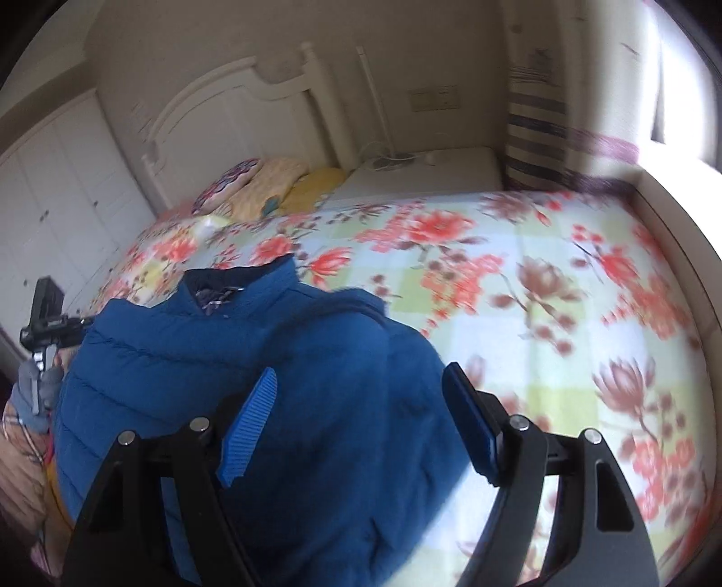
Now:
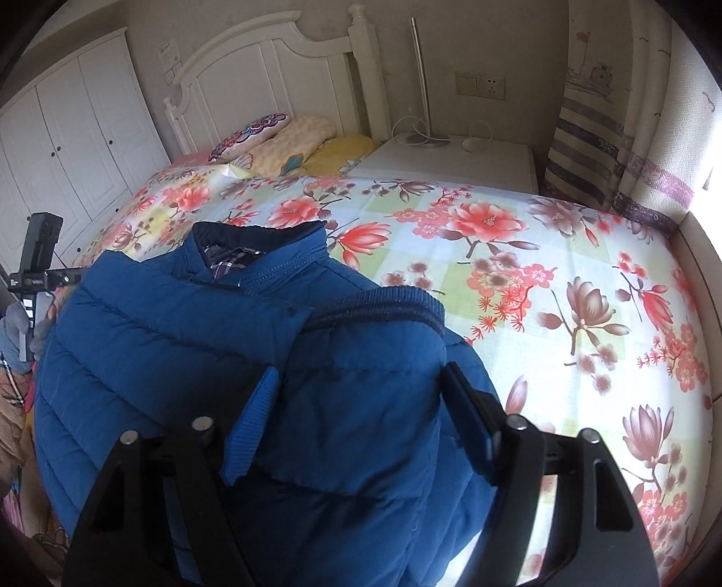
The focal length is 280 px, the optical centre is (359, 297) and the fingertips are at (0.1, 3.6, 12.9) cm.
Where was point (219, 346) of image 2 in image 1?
[209, 359]
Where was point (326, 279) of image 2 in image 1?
[295, 300]
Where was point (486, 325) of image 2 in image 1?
[440, 316]
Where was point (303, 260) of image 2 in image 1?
[278, 288]
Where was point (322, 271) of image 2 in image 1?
[293, 294]
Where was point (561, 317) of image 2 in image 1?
[513, 296]
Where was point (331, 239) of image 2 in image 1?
[303, 268]
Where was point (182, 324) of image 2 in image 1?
[178, 347]
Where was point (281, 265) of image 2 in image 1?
[260, 295]
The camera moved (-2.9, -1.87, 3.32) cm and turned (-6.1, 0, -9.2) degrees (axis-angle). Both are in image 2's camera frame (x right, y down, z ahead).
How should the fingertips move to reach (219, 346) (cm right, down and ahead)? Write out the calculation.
In image 1: (209, 359)
Lens distortion: noticeable, but triangulation still works here
Corrected for the turn = (209, 359) rotated by (6.1, 0, 9.2) degrees = (205, 304)
Shift in y = 304 - 346 = -42 px
Pixels from centre = 304 - 297 = 7 px
Depth = (focal length · move down - pixels from centre · move ahead) / shift = (280 · (-1.87) - 7 · 3.32) / (-42) = (-523.6 - 23.24) / (-42) = -546.84 / (-42) = 13.0 cm
Right of the camera ≈ -7.2 cm
Down from the camera ≈ 2.5 cm
From the fingertips = (right, down, depth) - fingertips = (-7.2, 2.5, 13.0) - (0.1, 3.6, 12.9) = (-7.3, -1.1, 0.1) cm
Between the fingers? no
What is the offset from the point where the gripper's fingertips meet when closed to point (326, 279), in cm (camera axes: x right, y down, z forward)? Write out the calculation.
In image 1: (295, 300)
Lens distortion: small
Corrected for the turn = (295, 300) rotated by (6.1, 0, 9.2) degrees = (297, 260)
Shift in x = 297 - 326 = -29 px
Pixels from centre = 297 - 359 = -62 px
Depth = (focal length · move right - pixels from centre · move ahead) / shift = (280 · (-2.9) - (-62) · 3.32) / (-29) = (-812 - (-205.84)) / (-29) = -606.16 / (-29) = 20.9 cm
Right of the camera = (x - centre x) · depth / focal length = (326 - 359) · 20.9 / 280 = -2.5 cm
Down from the camera = (y - centre y) · depth / focal length = (279 - 297) · 20.9 / 280 = -1.3 cm
From the fingertips = (right, down, depth) - fingertips = (-2.5, -1.3, 20.9) - (0.1, 3.6, 12.9) = (-2.6, -4.9, 8.0) cm
Between the fingers? no
